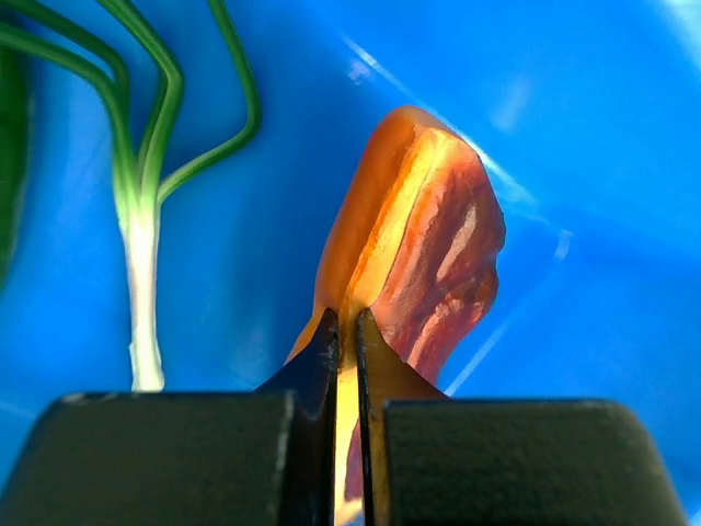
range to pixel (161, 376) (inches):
8.5
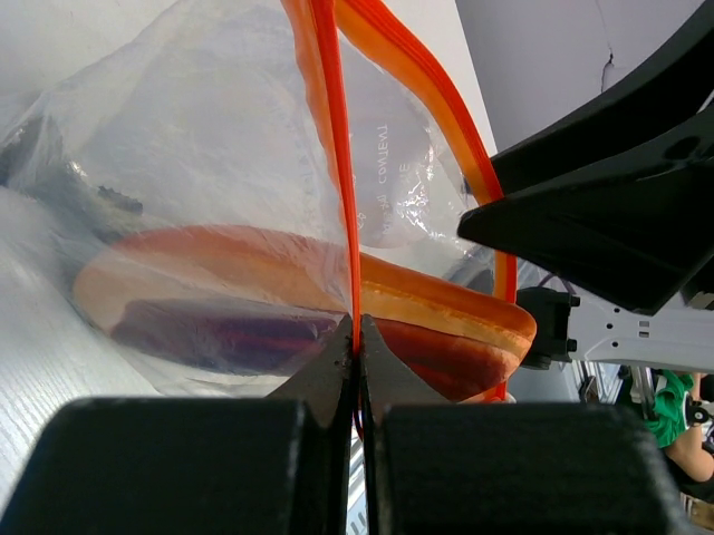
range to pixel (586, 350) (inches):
17.0
